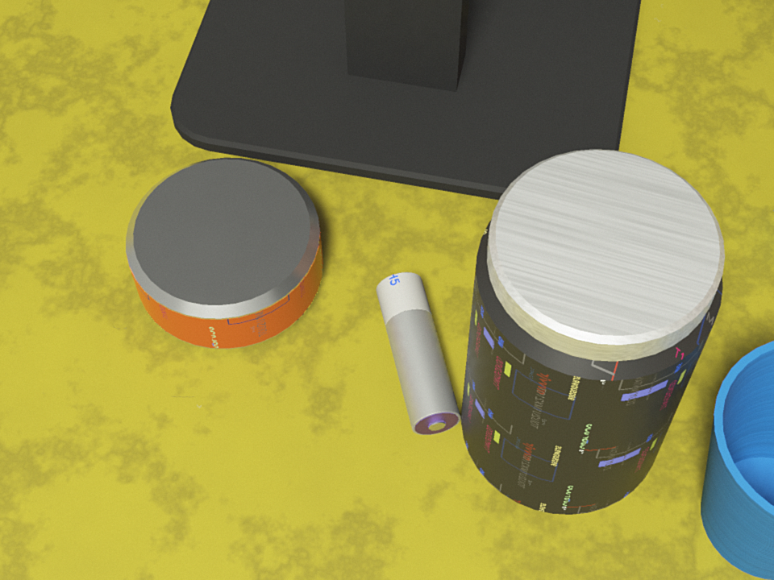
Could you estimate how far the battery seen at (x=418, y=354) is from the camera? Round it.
Roughly 53 centimetres.
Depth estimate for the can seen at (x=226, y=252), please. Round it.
54 centimetres from the camera.
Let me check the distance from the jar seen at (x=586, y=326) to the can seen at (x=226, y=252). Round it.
Estimated: 20 centimetres.
